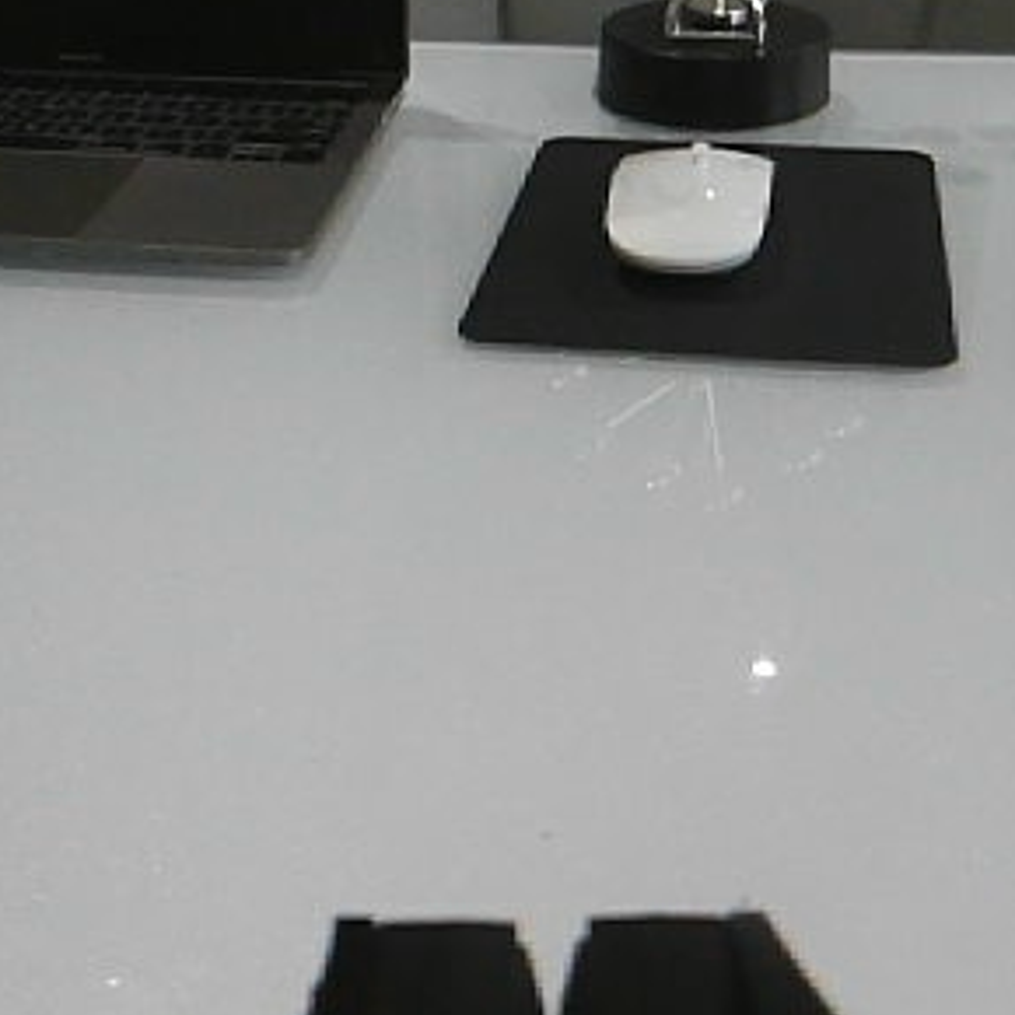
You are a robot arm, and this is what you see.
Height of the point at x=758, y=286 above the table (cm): 0.0
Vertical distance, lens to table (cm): 24.4
